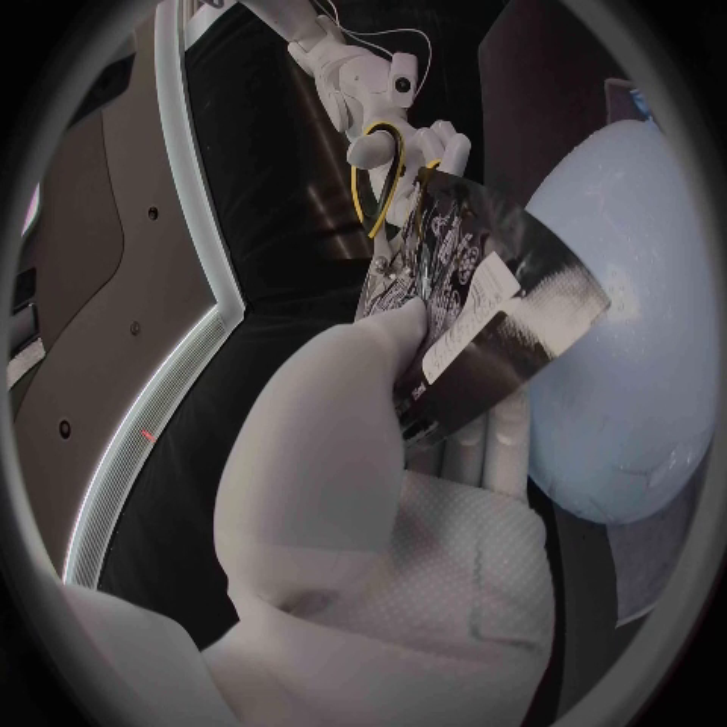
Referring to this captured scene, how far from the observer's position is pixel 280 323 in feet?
4.209

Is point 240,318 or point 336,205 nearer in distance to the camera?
point 336,205

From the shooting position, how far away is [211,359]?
1.156 metres

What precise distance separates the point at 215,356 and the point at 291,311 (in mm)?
586

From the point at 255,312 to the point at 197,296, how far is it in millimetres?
458

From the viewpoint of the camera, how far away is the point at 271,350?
1119 mm

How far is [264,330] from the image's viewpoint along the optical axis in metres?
1.262

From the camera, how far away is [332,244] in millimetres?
1079

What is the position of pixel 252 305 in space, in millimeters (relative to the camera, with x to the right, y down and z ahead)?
(-859, -355, 1405)

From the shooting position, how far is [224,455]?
727mm

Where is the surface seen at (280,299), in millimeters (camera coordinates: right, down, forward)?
(-594, -364, 1353)

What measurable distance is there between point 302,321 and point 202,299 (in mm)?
690

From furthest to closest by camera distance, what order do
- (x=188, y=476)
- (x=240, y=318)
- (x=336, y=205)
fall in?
(x=240, y=318) → (x=336, y=205) → (x=188, y=476)

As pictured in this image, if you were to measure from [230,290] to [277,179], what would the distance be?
71.7cm

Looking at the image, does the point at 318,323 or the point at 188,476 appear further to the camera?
the point at 318,323

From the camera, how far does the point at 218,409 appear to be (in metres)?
0.896

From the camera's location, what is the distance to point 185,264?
35.47 inches

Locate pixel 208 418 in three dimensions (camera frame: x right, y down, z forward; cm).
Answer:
(-80.7, 22.6, 86.5)

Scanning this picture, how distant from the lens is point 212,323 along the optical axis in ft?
3.804

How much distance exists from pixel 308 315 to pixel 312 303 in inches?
2.78

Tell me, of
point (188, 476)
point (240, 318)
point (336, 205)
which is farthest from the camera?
point (240, 318)

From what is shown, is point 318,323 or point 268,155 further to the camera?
point 318,323

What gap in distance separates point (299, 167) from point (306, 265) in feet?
1.541
